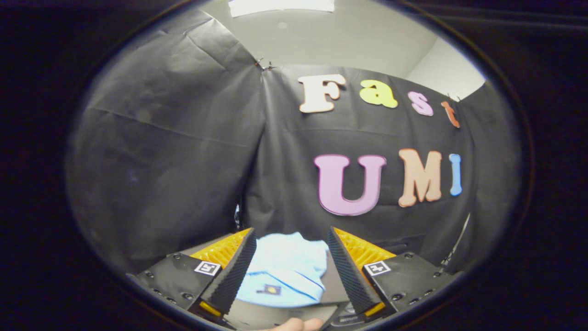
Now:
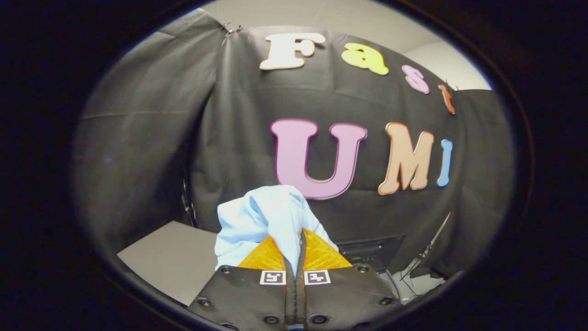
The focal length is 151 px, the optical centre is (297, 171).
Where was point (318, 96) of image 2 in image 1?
[347, 135]
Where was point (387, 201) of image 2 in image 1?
[408, 213]
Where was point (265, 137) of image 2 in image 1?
[308, 169]
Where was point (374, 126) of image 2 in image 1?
[390, 153]
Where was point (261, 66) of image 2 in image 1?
[300, 109]
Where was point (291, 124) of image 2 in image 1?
[329, 158]
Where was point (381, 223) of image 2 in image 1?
[405, 232]
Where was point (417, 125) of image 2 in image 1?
[425, 146]
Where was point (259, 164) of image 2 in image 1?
[305, 190]
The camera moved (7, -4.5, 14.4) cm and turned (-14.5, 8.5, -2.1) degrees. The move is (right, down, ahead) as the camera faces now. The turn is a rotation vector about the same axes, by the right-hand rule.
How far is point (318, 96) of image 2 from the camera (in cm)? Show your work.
In image 1: (347, 135)
Lens distortion: too large to triangulate
Depth by eye ≈ 44.5 cm
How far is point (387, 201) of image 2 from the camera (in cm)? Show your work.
In image 1: (408, 213)
Lens distortion: too large to triangulate
Depth by eye ≈ 51.8 cm
